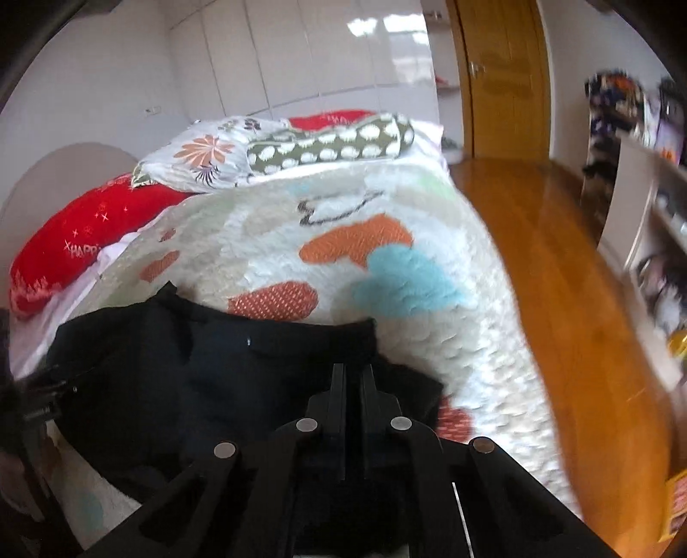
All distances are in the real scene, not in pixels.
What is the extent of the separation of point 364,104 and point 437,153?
1291 mm

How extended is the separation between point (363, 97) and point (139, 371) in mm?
2091

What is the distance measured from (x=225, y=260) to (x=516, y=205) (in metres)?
1.75

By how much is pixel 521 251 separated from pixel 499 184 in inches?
36.79

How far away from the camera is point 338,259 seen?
25.6cm

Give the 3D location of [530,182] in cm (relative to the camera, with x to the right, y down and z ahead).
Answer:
(154.7, -101.9, 163.7)

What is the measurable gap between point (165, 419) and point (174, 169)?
28.53 inches

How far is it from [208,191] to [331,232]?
545 mm

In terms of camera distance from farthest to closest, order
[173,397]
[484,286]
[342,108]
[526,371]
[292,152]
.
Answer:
1. [342,108]
2. [292,152]
3. [484,286]
4. [526,371]
5. [173,397]

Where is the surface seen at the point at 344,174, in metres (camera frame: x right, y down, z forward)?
(-0.002, -0.257, 0.478)

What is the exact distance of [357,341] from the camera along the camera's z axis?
172 millimetres

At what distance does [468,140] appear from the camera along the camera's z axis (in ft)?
6.61

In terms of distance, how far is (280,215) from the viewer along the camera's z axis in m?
0.38

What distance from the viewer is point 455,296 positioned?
0.22m

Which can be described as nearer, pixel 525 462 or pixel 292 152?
pixel 525 462

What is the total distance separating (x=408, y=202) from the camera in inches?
13.08

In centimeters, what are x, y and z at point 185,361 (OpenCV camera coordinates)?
(-13.4, 4.8, 18.9)

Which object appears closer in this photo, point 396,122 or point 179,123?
point 396,122

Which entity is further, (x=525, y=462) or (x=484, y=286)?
(x=484, y=286)

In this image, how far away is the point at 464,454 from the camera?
0.07m

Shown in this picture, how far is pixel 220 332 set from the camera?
196 millimetres

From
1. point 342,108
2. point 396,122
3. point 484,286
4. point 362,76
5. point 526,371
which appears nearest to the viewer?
point 526,371

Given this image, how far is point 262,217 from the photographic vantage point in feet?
1.29
